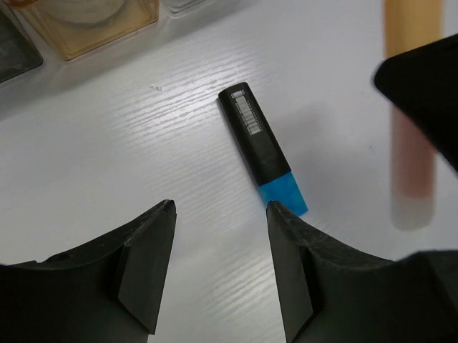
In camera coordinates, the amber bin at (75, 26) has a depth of 0.16 meters.
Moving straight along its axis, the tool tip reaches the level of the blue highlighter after 0.06 meters.
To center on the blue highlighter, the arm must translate right.
